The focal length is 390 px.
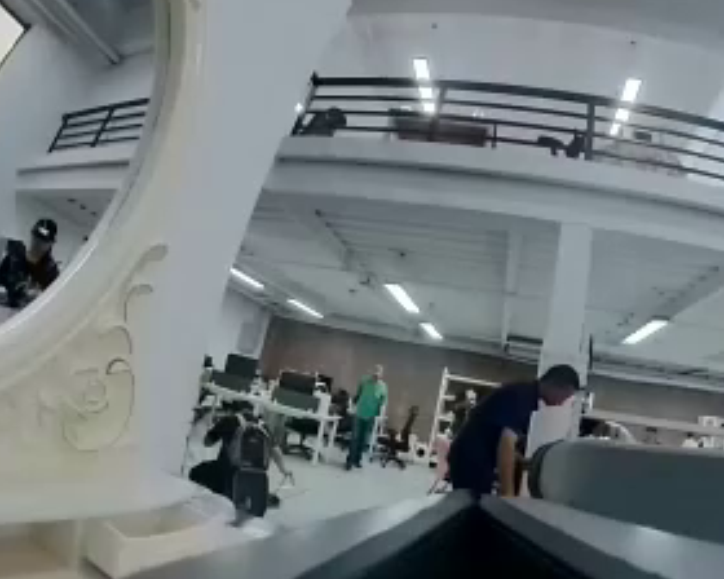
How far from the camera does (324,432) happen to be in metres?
5.443

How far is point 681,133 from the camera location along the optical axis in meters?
2.467

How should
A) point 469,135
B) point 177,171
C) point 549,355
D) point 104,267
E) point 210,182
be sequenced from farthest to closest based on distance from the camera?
point 469,135 → point 549,355 → point 210,182 → point 177,171 → point 104,267

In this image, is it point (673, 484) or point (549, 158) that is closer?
point (673, 484)

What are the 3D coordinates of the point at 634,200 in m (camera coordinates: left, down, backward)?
(-1.847, -0.658, -2.238)

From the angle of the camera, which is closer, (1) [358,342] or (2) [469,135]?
(2) [469,135]

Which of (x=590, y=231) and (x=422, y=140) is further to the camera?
(x=422, y=140)

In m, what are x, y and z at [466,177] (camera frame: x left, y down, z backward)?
(-0.714, -0.809, -2.646)

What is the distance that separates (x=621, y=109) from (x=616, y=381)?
3269 mm

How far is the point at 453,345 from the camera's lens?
5.148m

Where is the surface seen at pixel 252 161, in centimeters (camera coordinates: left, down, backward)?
(23.0, -26.0, -80.7)

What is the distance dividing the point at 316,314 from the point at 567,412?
151.61 inches

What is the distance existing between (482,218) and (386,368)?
128.94 inches

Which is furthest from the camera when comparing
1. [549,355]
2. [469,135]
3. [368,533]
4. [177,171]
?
[469,135]

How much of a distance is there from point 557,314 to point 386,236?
2.008m

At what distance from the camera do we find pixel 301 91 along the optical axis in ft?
3.026

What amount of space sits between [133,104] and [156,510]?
5194 mm

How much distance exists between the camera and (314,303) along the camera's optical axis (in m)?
5.440

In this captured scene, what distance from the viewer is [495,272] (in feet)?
12.266

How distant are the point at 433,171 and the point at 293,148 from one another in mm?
1155

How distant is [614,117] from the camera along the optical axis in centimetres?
275.7

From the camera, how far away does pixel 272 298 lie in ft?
17.999

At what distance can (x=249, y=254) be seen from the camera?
16.948 feet
